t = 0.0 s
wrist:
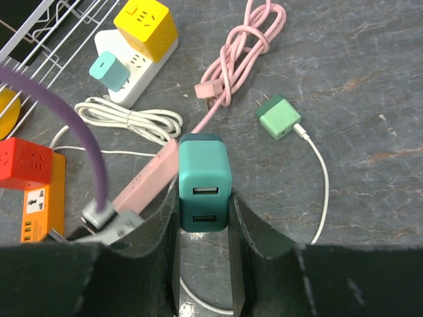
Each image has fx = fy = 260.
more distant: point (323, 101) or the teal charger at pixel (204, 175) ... point (323, 101)
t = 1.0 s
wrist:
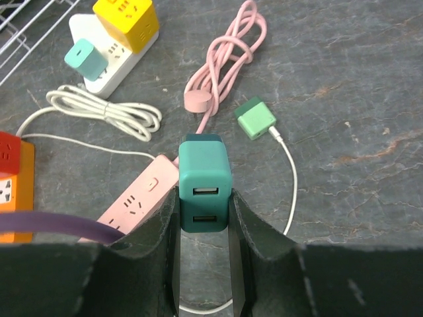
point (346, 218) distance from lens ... 31.7 cm
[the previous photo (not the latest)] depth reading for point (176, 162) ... 32.1 cm
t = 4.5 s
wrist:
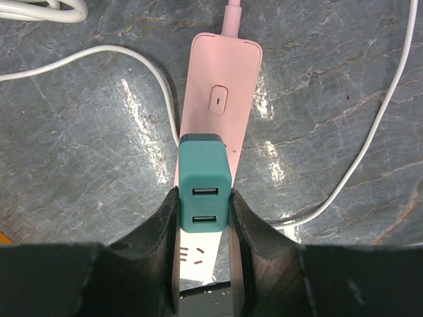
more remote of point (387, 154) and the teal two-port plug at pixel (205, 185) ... point (387, 154)
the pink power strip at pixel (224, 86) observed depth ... 16.5 cm
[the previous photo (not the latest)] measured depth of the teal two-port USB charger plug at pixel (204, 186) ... 12.5 cm
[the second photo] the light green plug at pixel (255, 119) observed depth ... 33.8 cm
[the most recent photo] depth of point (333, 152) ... 21.7 cm
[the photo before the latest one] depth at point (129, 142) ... 39.0 cm
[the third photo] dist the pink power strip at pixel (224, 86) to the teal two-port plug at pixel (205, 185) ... 7.2 cm
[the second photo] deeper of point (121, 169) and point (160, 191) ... point (121, 169)
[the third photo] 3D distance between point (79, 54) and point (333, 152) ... 21.3 cm
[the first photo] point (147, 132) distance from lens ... 38.4 cm
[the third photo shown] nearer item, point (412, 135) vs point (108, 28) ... point (108, 28)
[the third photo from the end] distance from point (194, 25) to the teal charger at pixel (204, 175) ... 39.0 cm
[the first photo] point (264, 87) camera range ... 36.6 cm
